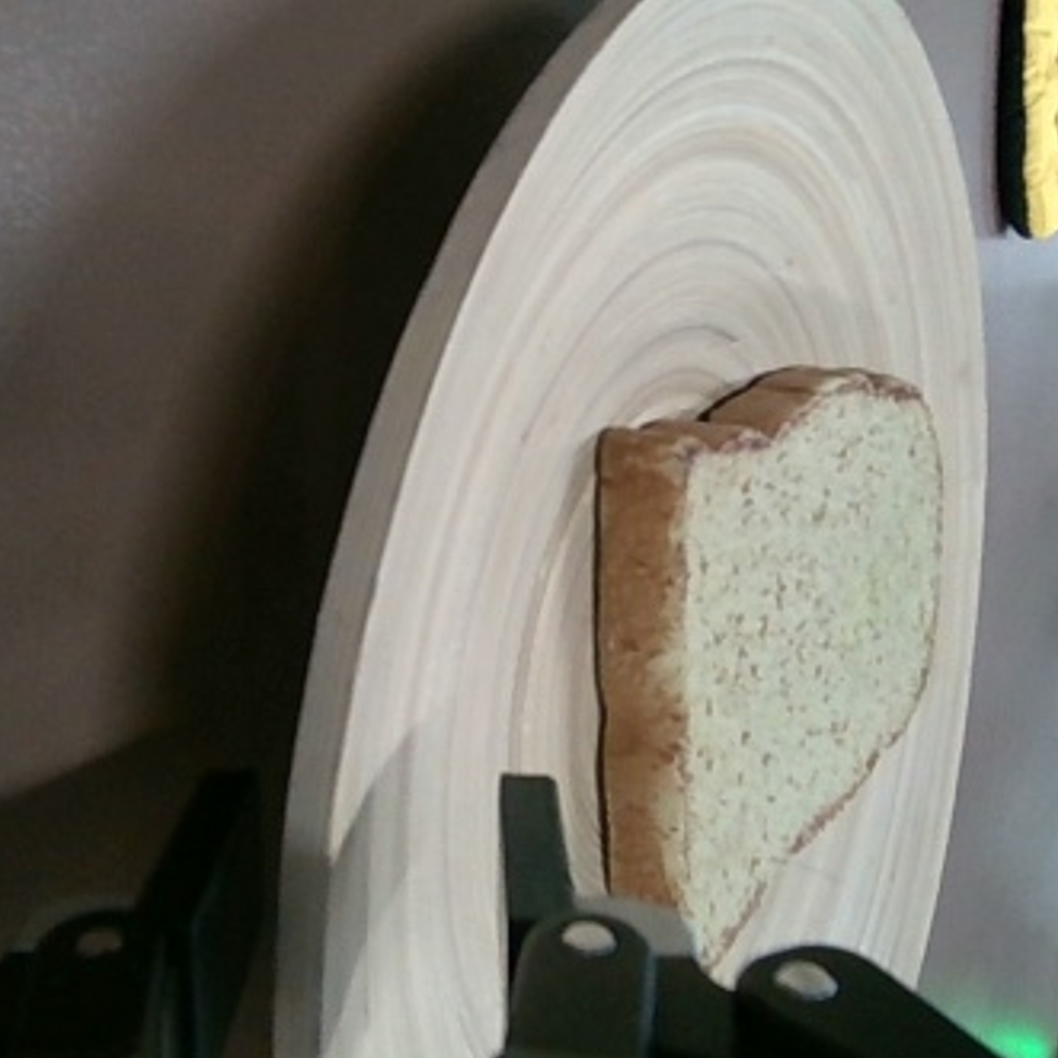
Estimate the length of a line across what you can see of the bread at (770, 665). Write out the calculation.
Real span ≈ 11.6 cm
Endpoints: (770, 375), (770, 874)
Span in pixels = 874 − 375 = 499 px
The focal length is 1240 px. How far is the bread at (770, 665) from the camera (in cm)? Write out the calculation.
Depth = focal length × real span ÷ span in pixels = 1240 × 11.6 ÷ 499 = 28.8 cm
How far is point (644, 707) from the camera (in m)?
0.247
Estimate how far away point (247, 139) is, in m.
0.182
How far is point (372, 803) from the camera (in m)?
0.151
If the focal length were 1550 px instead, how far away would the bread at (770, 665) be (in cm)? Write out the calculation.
Depth = focal length × real span ÷ span in pixels = 1550 × 11.6 ÷ 499 = 36.0 cm
